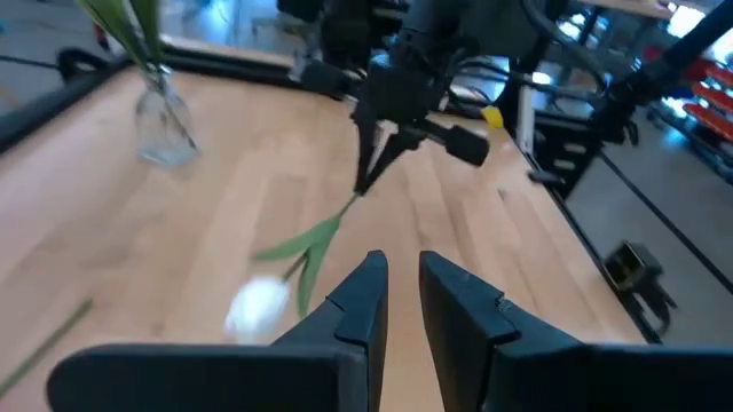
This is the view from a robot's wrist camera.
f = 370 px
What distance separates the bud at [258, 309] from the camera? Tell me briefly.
From the viewpoint of this photo, the bud at [258, 309] is 0.338 m away.

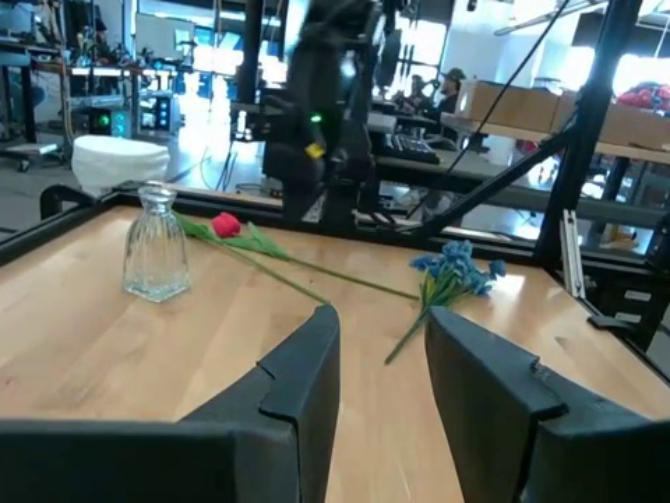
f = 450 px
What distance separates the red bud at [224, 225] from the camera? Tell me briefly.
From the viewpoint of this photo, the red bud at [224, 225] is 0.688 m away.

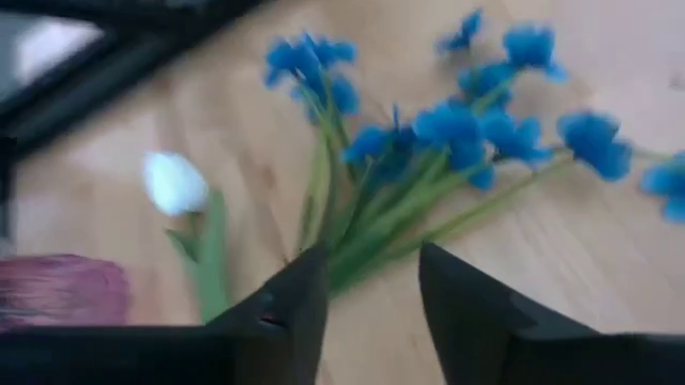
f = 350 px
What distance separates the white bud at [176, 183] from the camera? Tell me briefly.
From the viewpoint of this photo, the white bud at [176, 183] is 0.217 m away.

